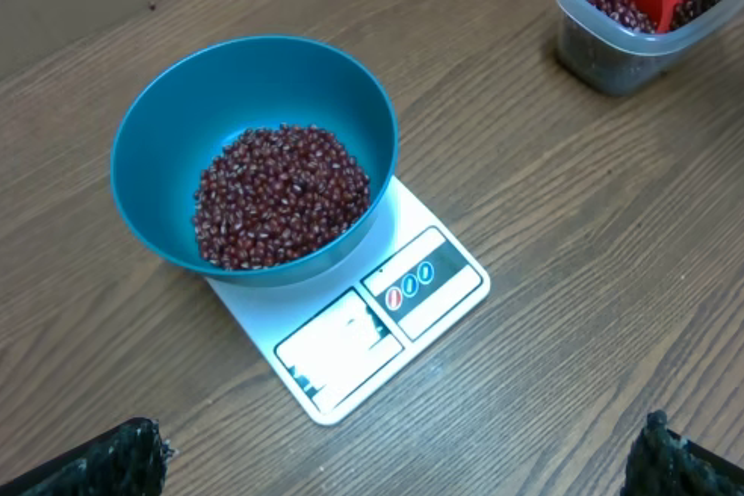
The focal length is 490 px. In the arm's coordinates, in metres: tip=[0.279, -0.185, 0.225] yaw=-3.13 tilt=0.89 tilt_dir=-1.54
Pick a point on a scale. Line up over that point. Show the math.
Scale: at (356, 341)
Spot straight below the gripper: (404, 482)
Error right in the picture ≈ -0.033 m
Error up in the picture ≈ 0.085 m
Picture right, in the arm's axes = (cos(yaw), sin(yaw)) = (cos(-3.13), sin(-3.13)) = (-1.000, -0.012)
Picture up, in the arm's axes = (-sin(yaw), cos(yaw)) = (0.012, -1.000)
Move = error right × picture right + error up × picture up = -0.033 × (-1.000, -0.012) + 0.085 × (0.012, -1.000) = (0.034, -0.085) m
Goal = tip + move = (0.279, -0.185) + (0.034, -0.085) = (0.313, -0.270) m
Length of the move = √(0.034² + (-0.085)²) = 0.092 m
Lined up before moving (within 0.02 m)? 0.092 ≥ 0.02, so no
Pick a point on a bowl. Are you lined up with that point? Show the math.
Bowl: at (158, 136)
Spot straight below the gripper: (404, 482)
Error right in the picture ≈ -0.159 m
Error up in the picture ≈ 0.198 m
Picture right, in the arm's axes = (cos(yaw), sin(yaw)) = (cos(-3.13), sin(-3.13)) = (-1.000, -0.012)
Picture up, in the arm's axes = (-sin(yaw), cos(yaw)) = (0.012, -1.000)
Move = error right × picture right + error up × picture up = -0.159 × (-1.000, -0.012) + 0.198 × (0.012, -1.000) = (0.161, -0.196) m
Goal = tip + move = (0.279, -0.185) + (0.161, -0.196) = (0.440, -0.381) m
Length of the move = √(0.161² + (-0.196)²) = 0.254 m
Lined up (within 0.02 m)? 0.254 ≥ 0.02, so no
